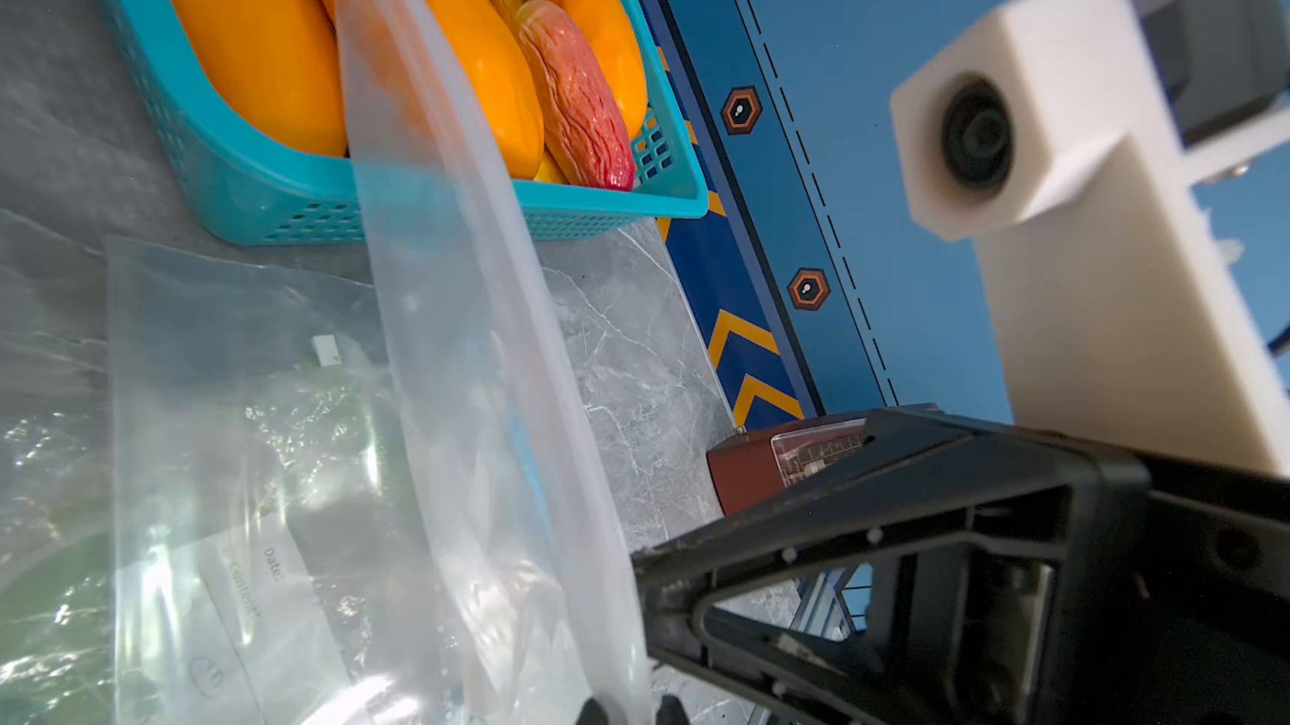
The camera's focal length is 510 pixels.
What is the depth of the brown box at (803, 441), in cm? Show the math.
Actual size ≈ 15.5 cm
Edges: (713, 484), (865, 413)
Size in pixels = √((865 − 713)² + (484 − 413)²) = 168 px
Distance from the camera = focal length × actual size ÷ size in pixels = 510 × 15.5 ÷ 168 = 47.1 cm
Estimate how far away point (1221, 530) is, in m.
0.078
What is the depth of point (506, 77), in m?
0.238
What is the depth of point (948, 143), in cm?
10.1
